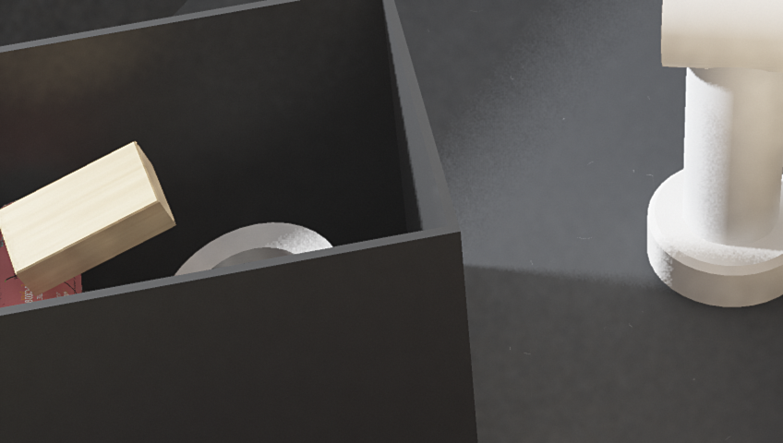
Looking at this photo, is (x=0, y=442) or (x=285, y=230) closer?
(x=0, y=442)

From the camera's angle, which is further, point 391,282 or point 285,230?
point 285,230

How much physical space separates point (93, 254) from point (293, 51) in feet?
0.538

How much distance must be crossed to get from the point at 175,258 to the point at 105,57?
6.32 inches

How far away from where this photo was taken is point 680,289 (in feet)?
3.871

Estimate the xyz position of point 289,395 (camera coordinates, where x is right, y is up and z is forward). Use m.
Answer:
(-0.051, -0.087, 0.989)

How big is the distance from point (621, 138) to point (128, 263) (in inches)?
13.25

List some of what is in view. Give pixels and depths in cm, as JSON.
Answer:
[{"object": "block", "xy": [85, 219], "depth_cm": 101.5}]

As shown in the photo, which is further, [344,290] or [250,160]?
[250,160]

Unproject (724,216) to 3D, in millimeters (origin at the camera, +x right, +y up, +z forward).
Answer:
(194, 3, 1149)

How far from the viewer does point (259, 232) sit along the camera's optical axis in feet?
3.590

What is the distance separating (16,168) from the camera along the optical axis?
111.2cm

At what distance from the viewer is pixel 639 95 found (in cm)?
131.8

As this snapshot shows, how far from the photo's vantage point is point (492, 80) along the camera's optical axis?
1341 millimetres

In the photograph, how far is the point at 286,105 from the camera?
111.5 centimetres

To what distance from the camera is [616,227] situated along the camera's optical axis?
48.51 inches

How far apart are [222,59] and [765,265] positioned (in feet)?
1.112

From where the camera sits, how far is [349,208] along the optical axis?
1.178 m
